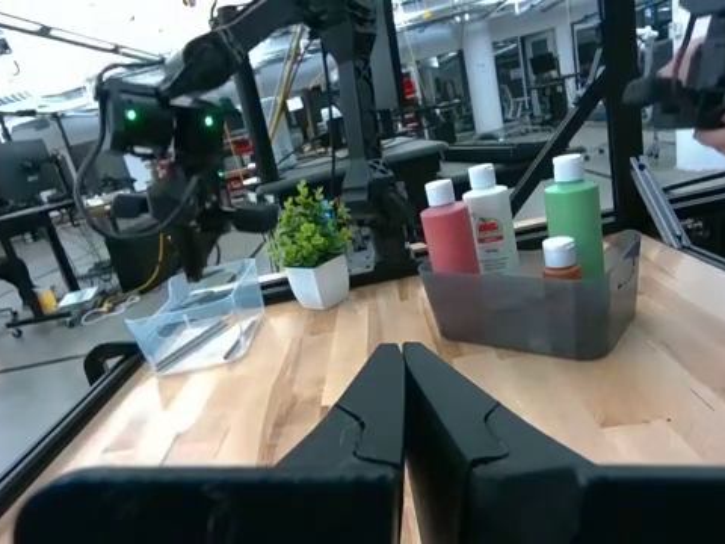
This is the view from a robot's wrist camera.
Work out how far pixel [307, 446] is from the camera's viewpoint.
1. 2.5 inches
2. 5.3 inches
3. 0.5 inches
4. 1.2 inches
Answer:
1.
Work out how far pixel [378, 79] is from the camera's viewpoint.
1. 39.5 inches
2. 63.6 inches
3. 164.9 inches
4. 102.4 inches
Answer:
1.
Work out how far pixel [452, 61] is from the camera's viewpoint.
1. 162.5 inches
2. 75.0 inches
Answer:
1.
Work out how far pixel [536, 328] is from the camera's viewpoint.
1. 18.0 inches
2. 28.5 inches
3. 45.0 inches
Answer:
1.
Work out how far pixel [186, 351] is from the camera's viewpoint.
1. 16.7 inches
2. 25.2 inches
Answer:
2.
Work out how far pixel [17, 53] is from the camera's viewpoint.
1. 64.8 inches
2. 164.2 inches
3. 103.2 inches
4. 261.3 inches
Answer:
2.
